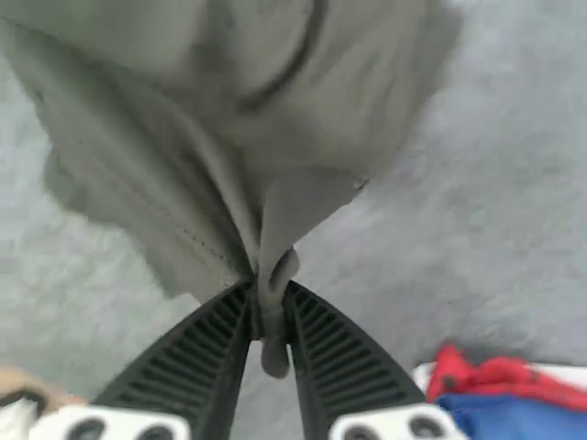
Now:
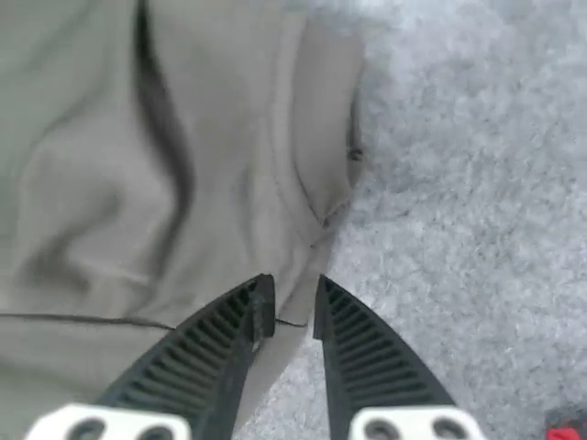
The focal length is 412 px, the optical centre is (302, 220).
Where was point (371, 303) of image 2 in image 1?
[366, 210]
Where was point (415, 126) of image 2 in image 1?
[450, 97]
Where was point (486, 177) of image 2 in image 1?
[477, 152]
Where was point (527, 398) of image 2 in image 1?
[436, 321]
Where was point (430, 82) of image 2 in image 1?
[472, 70]
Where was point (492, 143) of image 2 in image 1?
[490, 131]
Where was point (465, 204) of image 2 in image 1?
[456, 166]
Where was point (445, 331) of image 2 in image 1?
[405, 251]
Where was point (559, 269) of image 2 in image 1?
[493, 237]
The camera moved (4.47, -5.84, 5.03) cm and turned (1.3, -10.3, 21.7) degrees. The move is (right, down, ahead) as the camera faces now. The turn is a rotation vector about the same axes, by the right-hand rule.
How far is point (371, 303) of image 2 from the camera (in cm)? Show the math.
In image 1: (366, 210)
Lens distortion: small
With the camera's turn undone = (366, 210) rotated by (-1.3, 10.3, -21.7) degrees = (436, 181)
Disparity in y = 181 − 303 = -122 px
Pixels from centre = 181 − 220 = -39 px
Depth = (focal length × move down − pixels from centre × move ahead) / disparity = (412 × (-5.84) − (-39) × 5.03) / (-122) = (-2406.08 − (-196.17)) / (-122) = -2209.91 / (-122) = 18.1 cm
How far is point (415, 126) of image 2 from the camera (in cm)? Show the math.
In image 1: (450, 97)
Lens distortion: small
With the camera's turn undone = (450, 97) rotated by (-1.3, 10.3, -21.7) degrees = (476, 35)
Disparity in y = 35 − 126 = -91 px
Pixels from centre = 35 − 220 = -185 px
Depth = (focal length × move down − pixels from centre × move ahead) / disparity = (412 × (-5.84) − (-185) × 5.03) / (-91) = (-2406.08 − (-930.55)) / (-91) = -1475.53 / (-91) = 16.2 cm
